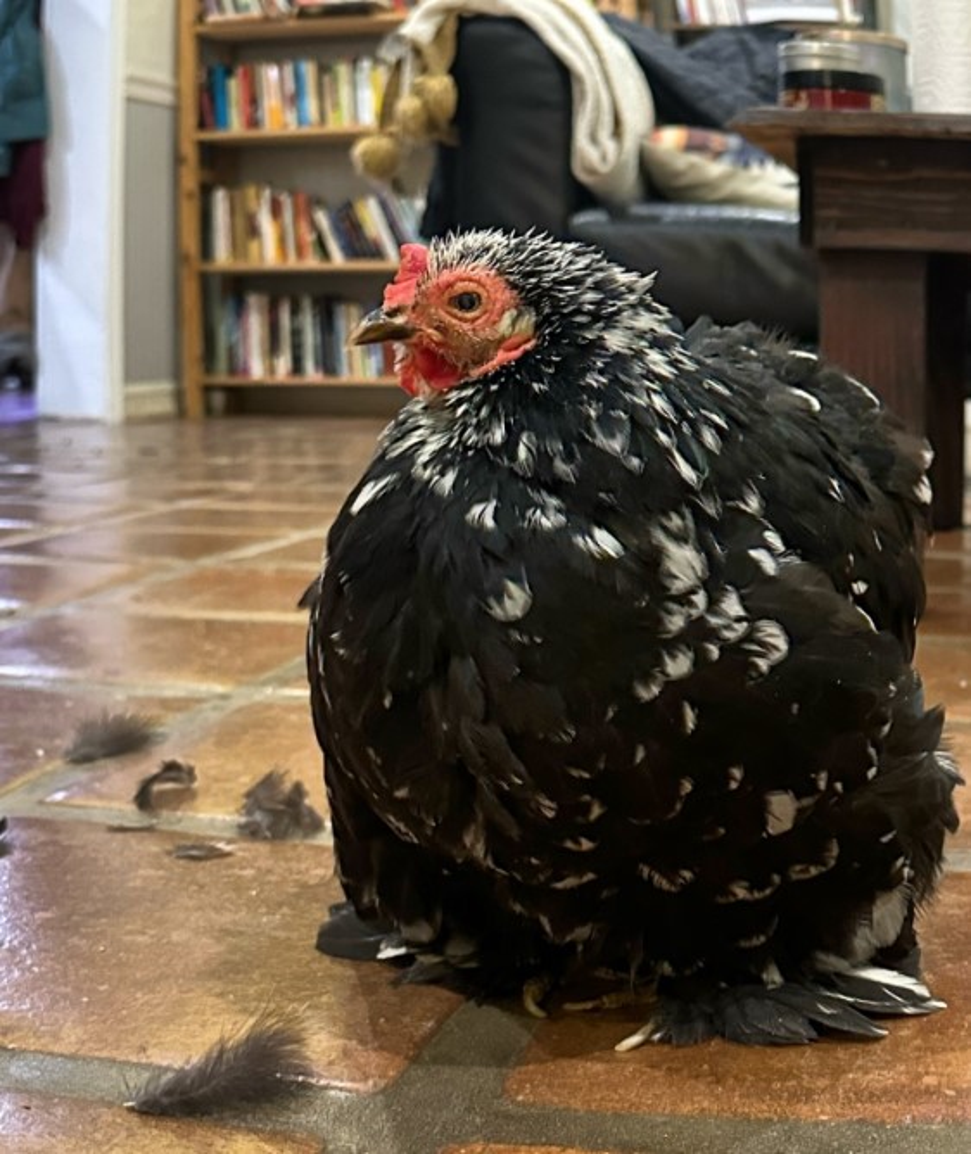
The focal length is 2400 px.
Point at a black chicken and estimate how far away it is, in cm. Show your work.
Position in the image: (628, 660)
Opposite edges: (489, 232), (752, 1040)
Size in pixels = √((752 - 489)² + (1040 - 232)²) = 850 px
True size ≈ 27.0 cm
Depth = focal length · true size / size in pixels = 2400 · 27.0 / 850 = 76.2 cm
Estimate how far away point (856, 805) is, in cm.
76.6
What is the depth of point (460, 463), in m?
0.761
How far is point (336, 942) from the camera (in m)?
0.826
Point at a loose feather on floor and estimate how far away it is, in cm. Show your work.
Position in the image: (232, 1070)
Opposite edges: (128, 1108), (304, 1042)
Size in pixels = √((304 - 128)² + (1108 - 1042)²) = 188 px
True size ≈ 5.9 cm
Depth = focal length · true size / size in pixels = 2400 · 5.9 / 188 = 75.3 cm
